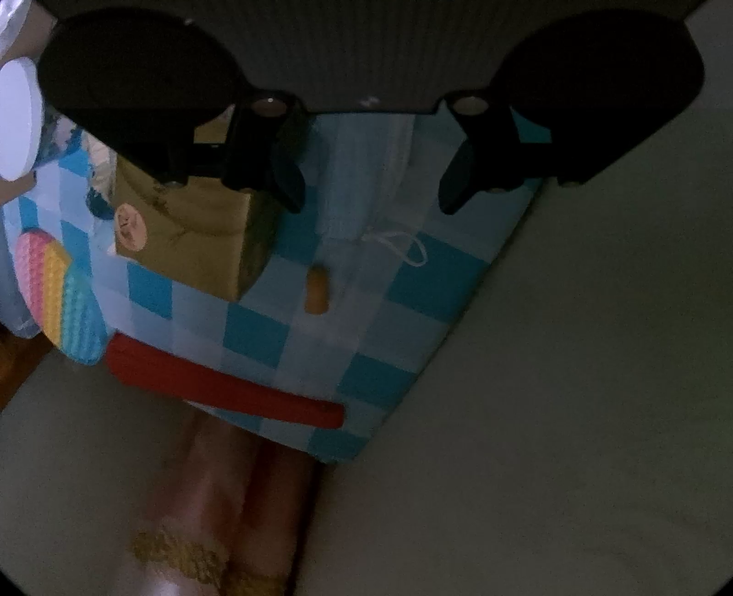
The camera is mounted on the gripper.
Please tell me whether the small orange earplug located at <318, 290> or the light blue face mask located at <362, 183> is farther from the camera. small orange earplug
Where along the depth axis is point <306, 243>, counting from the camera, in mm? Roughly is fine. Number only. 219
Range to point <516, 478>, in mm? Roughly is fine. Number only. 112
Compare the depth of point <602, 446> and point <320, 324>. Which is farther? point <320, 324>
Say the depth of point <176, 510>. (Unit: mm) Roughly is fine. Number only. 292
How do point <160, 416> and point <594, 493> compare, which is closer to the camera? point <594, 493>
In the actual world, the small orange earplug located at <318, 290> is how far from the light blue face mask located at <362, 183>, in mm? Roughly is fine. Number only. 89
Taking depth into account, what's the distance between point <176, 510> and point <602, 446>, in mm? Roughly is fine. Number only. 423
